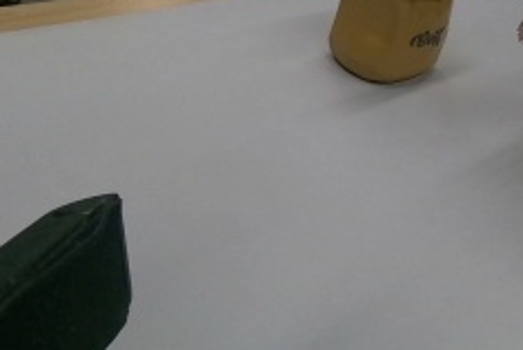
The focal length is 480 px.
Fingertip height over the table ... 85 mm
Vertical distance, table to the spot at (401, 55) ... 25 mm
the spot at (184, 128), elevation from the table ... 0 mm
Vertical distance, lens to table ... 162 mm
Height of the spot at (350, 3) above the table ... 47 mm
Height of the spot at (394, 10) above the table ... 53 mm
